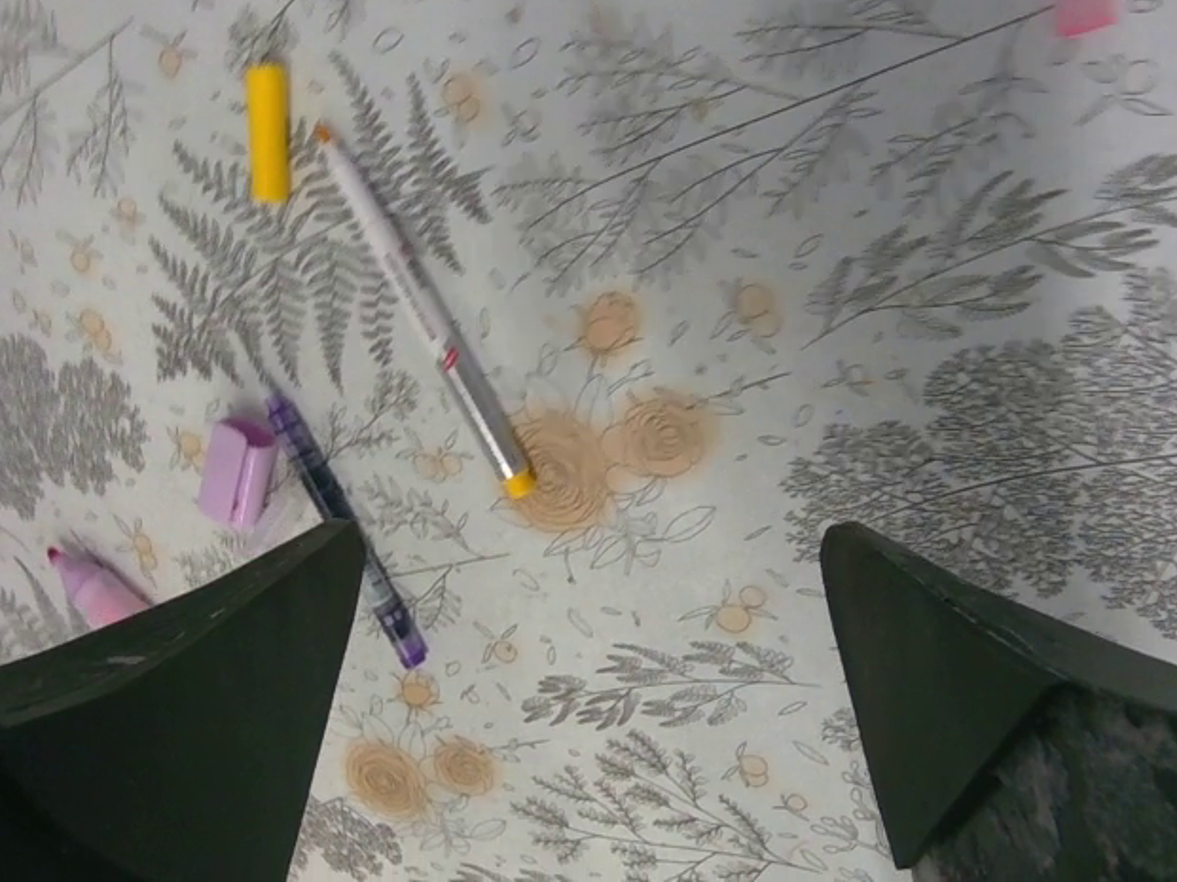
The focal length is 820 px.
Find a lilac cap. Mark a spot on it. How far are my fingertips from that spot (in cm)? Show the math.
Where the fingertips would meet: at (590, 537), depth: about 14.9 cm
Lilac cap: at (237, 465), depth: about 29.7 cm
Ahead = object depth - fingertip depth = 29.7 - 14.9 = 14.8 cm
Right of the fingertips: about -12.9 cm
Down from the fingertips: about -0.8 cm
Straight-line distance = sqrt(ahead^2 + right^2 + down^2) = sqrt(14.8^2 + (-12.9)^2 + (-0.8)^2) = 19.6 cm
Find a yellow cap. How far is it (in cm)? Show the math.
Pixel: (266, 76)
Edges: (265, 63), (271, 201)
Size in the image = sqrt((271 - 265)^2 + (201 - 63)^2) = 138 px
Real size: about 4.2 cm
Distance = focal length * real size / size in the image = 820 * 4.2 / 138 = 25.0 cm
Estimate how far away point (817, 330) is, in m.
0.24
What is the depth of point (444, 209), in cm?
26.0
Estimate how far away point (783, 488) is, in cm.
25.6
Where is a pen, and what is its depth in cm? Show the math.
Pixel: (472, 389)
Edges: (323, 125), (528, 491)
Size in the image = sqrt((528 - 323)^2 + (491 - 125)^2) = 420 px
Real size: about 13.4 cm
Distance = focal length * real size / size in the image = 820 * 13.4 / 420 = 26.2 cm
